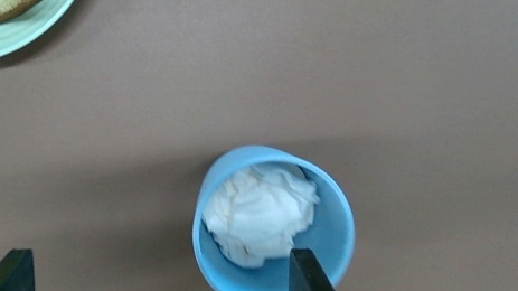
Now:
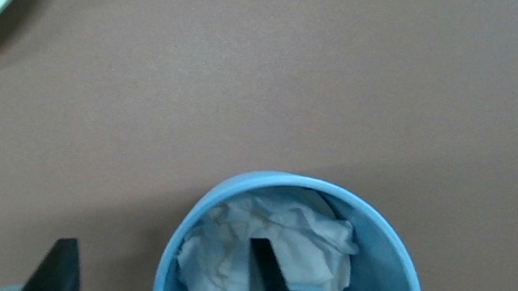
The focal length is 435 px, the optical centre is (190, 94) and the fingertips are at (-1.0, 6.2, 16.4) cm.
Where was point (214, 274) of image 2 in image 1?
[222, 215]
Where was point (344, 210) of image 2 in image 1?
[311, 175]
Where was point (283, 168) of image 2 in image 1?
[270, 141]
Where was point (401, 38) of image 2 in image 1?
[361, 46]
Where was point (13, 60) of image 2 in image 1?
[63, 54]
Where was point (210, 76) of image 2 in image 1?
[217, 70]
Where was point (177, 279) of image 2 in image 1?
[202, 219]
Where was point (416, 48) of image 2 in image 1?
[372, 54]
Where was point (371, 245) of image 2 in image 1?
[327, 198]
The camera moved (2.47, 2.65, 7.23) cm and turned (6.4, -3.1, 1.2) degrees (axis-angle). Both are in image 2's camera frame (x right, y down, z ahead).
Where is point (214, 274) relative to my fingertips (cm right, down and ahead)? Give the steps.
In image 1: (222, 215)
Lens distortion: small
Corrected for the turn = (222, 215) rotated by (-6.4, 3.1, -1.2) degrees = (251, 269)
Shift in x = 251 - 214 = 37 px
Pixels from centre = 251 - 190 = 61 px
Depth = (focal length * move right - pixels from centre * move ahead) / shift = (435 * 2.47 - 61 * 7.23) / 37 = (1074.45 - 441.03) / 37 = 633.42 / 37 = 17.1 cm
Right of the camera = (x - centre x) * depth / focal length = (214 - 190) * 17.1 / 435 = 0.9 cm
Down from the camera = (y - centre y) * depth / focal length = (274 - 94) * 17.1 / 435 = 7.1 cm
Offset = (right, down, depth) - fingertips = (0.9, 7.1, 17.1) - (-1.0, 6.2, 16.4) = (1.9, 0.9, 0.7) cm
Between the fingers? maybe
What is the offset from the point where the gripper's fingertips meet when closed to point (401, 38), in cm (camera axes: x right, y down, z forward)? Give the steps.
In image 1: (361, 46)
Lens distortion: small
Corrected for the turn = (361, 46) rotated by (-6.4, 3.1, -1.2) degrees = (387, 90)
Shift in y = 90 - 38 = 52 px
Pixels from centre = 90 - 94 = -4 px
Depth = (focal length * move down - pixels from centre * move ahead) / shift = (435 * 2.65 - (-4) * 7.23) / 52 = (1152.75 - (-28.92)) / 52 = 1181.67 / 52 = 22.7 cm
Right of the camera = (x - centre x) * depth / focal length = (401 - 190) * 22.7 / 435 = 11.0 cm
Down from the camera = (y - centre y) * depth / focal length = (38 - 94) * 22.7 / 435 = -2.9 cm
Offset = (right, down, depth) - fingertips = (11.0, -2.9, 22.7) - (-1.0, 6.2, 16.4) = (12.0, -9.1, 6.3) cm
Between the fingers? no
